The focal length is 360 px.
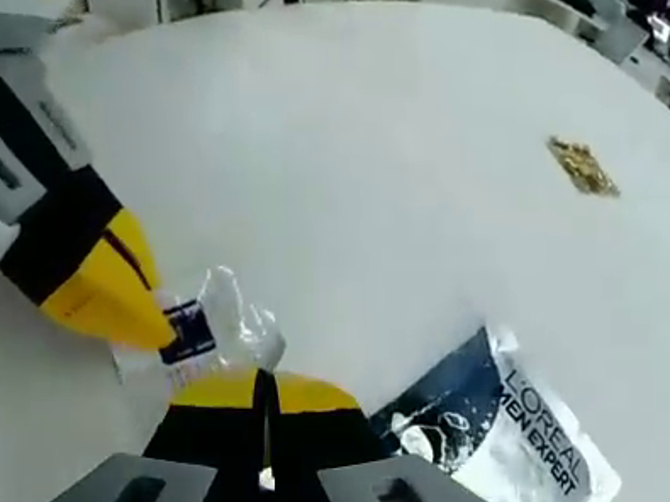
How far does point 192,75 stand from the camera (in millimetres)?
267

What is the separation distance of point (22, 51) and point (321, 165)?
0.168m

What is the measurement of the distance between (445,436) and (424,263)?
8.2 centimetres

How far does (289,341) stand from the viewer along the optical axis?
0.138 meters

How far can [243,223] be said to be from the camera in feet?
0.566

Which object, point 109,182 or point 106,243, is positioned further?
point 109,182

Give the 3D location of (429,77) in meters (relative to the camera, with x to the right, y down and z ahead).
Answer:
(0.098, -0.163, 0.311)

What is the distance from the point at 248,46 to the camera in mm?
317

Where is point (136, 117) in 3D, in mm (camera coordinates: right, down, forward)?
(-143, -97, 221)

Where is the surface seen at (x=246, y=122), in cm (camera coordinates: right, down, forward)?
(-5.8, -8.7, 22.7)

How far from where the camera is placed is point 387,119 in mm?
249

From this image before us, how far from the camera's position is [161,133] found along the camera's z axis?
21.2 cm

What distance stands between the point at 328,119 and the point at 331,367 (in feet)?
0.564

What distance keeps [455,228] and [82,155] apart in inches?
7.19

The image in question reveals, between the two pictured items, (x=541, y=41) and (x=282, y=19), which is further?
(x=541, y=41)

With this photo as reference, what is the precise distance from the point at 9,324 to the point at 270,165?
0.550 feet

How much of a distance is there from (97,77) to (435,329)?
352 mm

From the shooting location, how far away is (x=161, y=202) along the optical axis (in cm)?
17.4

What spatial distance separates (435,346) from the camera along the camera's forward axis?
14.5 centimetres

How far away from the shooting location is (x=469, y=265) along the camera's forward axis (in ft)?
0.571

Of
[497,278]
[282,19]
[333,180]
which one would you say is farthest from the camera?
[282,19]

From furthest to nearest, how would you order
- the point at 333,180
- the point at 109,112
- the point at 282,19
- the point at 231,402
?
the point at 282,19
the point at 109,112
the point at 333,180
the point at 231,402
